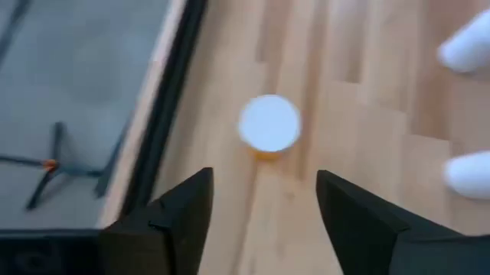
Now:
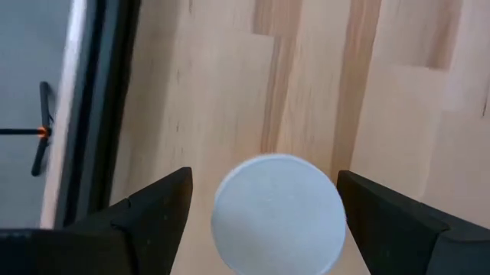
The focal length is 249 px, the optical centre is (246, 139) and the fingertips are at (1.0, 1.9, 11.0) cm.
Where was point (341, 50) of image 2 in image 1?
[304, 74]
